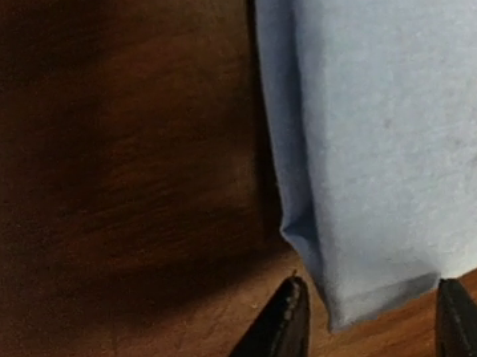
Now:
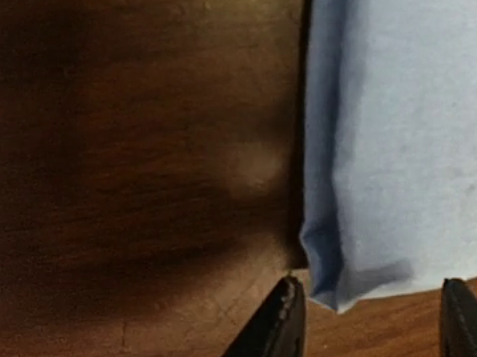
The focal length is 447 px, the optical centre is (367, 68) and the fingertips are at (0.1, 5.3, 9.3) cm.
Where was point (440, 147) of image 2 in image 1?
[432, 116]
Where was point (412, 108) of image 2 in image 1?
[391, 73]
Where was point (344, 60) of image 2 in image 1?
[298, 28]
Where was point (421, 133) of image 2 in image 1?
[407, 101]
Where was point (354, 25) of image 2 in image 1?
out of view
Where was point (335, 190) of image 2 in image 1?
[311, 186]
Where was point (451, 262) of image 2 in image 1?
[459, 247]
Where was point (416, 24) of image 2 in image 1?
out of view
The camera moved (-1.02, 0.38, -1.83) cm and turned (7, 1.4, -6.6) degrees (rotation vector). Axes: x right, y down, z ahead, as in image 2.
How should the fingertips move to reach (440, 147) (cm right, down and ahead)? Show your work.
Match in image 1: (432, 116)
Lens distortion: small
Corrected for the turn = (432, 116) rotated by (-7, -1.4, 6.6) degrees = (413, 179)
Disparity in y = 179 - 147 = 32 px
Pixels from centre = 179 - 68 = 111 px
Depth = (focal length * move down - pixels from centre * move ahead) / disparity = (447 * 0.38 - 111 * (-1.83)) / 32 = (169.86 - (-203.13)) / 32 = 372.99 / 32 = 11.7 cm
Right of the camera = (x - centre x) * depth / focal length = (440 - 367) * 11.7 / 447 = 1.9 cm
Down from the camera = (y - centre y) * depth / focal length = (147 - 68) * 11.7 / 447 = 2.1 cm
Offset = (right, down, depth) - fingertips = (1.9, 2.1, 11.7) - (0.1, 5.3, 9.3) = (1.8, -3.2, 2.4) cm
Between the fingers? no
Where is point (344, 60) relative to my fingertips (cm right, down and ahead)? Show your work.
Match in image 1: (298, 28)
Lens distortion: small
Corrected for the turn = (298, 28) rotated by (-7, -1.4, 6.6) degrees = (289, 74)
Disparity in x = 289 - 344 = -55 px
Pixels from centre = 289 - 367 = -78 px
Depth = (focal length * move right - pixels from centre * move ahead) / disparity = (447 * (-1.02) - (-78) * (-1.83)) / (-55) = (-455.94 - 142.74) / (-55) = -598.68 / (-55) = 10.9 cm
Right of the camera = (x - centre x) * depth / focal length = (344 - 367) * 10.9 / 447 = -0.6 cm
Down from the camera = (y - centre y) * depth / focal length = (60 - 68) * 10.9 / 447 = -0.2 cm
Offset = (right, down, depth) - fingertips = (-0.6, -0.2, 10.9) - (0.1, 5.3, 9.3) = (-0.7, -5.5, 1.6) cm
Between the fingers? no
